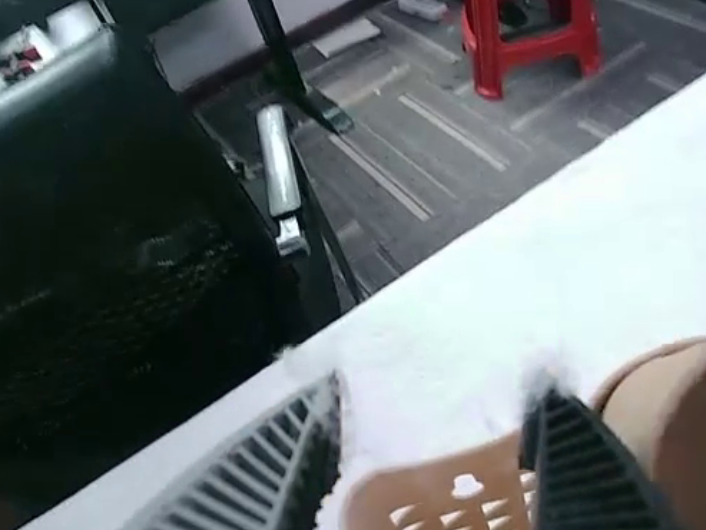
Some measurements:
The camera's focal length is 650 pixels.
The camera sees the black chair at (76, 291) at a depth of 59.9 centimeters.
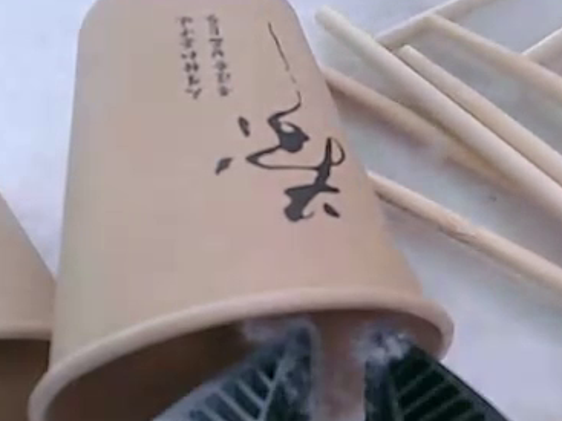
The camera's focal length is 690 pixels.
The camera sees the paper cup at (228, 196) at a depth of 10.9 centimeters.
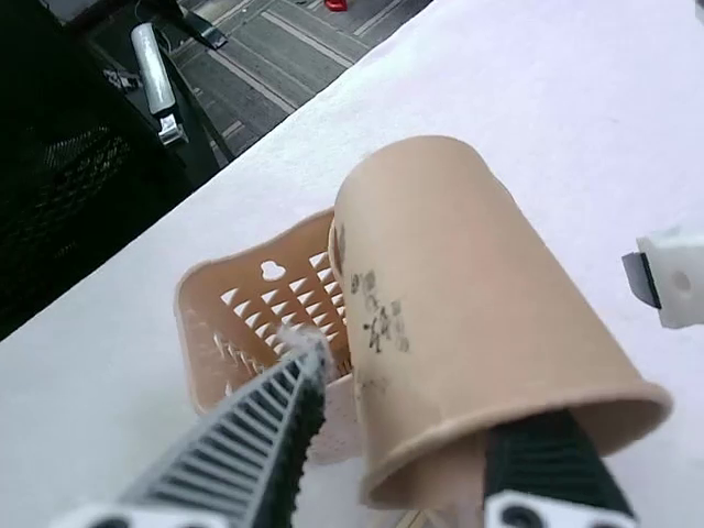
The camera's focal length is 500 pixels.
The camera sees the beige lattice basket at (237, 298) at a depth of 25.0 centimeters.
